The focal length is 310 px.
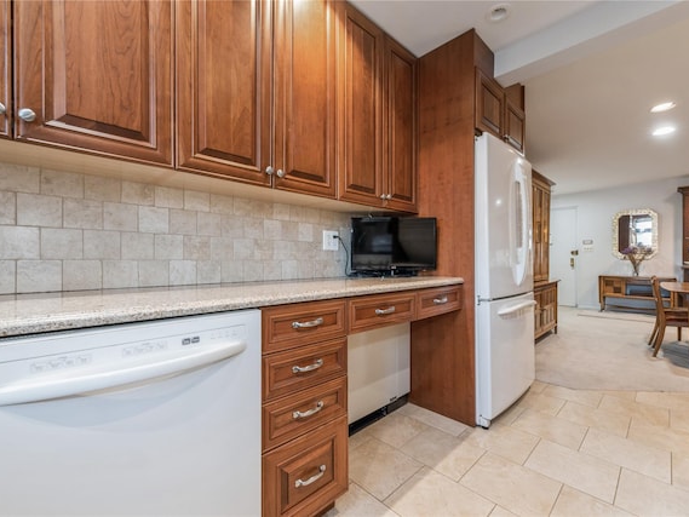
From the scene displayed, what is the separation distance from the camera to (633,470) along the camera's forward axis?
5.08 feet

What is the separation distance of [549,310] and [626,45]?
2880 mm

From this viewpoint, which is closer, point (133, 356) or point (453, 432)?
point (133, 356)

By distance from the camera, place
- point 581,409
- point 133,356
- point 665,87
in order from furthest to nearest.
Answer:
1. point 665,87
2. point 581,409
3. point 133,356

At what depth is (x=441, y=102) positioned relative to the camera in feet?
6.64

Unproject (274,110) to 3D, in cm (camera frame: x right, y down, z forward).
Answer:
(-30, -64, 134)

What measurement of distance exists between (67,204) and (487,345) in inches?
84.4

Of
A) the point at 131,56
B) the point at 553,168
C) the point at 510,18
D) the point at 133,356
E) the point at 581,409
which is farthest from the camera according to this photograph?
the point at 553,168

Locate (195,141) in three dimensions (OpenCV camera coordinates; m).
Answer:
(-0.54, -0.43, 1.12)

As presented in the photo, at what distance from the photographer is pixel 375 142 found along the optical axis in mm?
1844

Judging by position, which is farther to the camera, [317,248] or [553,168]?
[553,168]

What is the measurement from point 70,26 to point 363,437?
2.16 metres

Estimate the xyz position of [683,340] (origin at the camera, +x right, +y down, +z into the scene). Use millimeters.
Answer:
(4090, 995, 3874)

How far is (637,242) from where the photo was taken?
5.87m

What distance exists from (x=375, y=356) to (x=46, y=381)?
5.49ft

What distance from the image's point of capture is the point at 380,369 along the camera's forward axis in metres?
2.07

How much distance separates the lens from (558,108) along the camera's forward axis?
2987mm

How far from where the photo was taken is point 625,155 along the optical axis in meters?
4.34

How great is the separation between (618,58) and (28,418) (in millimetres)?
3493

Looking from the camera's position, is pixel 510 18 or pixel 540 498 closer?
pixel 540 498

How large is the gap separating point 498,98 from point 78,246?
2514 mm

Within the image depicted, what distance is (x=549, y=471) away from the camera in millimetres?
1535

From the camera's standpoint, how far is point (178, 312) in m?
0.82
